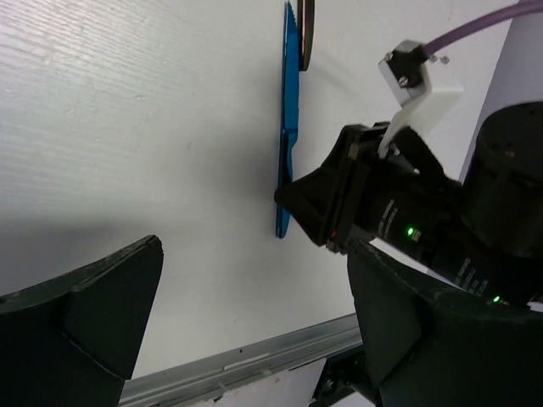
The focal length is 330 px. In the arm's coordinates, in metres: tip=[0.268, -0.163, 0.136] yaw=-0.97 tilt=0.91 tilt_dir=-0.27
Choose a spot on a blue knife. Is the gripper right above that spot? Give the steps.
Blue knife: at (291, 55)
Where the gripper would land: (135, 187)
Offset right in the image: about 0.145 m
Offset up in the image: about 0.091 m
Image right, in the arm's axes = (cos(yaw), sin(yaw)) = (cos(-0.97), sin(-0.97)) = (0.565, -0.825)
Image up, in the arm's axes = (-sin(yaw), cos(yaw)) = (0.825, 0.565)
Move = offset right * image right + offset up * image up = 0.145 * (0.565, -0.825) + 0.091 * (0.825, 0.565) = (0.157, -0.068) m
New position = tip + move = (0.268, -0.163) + (0.157, -0.068) = (0.425, -0.231) m
Length of the move = sqrt(0.157^2 + (-0.068)^2) = 0.171 m
Lined up (within 0.02 m)? 0.171 >= 0.02, so no
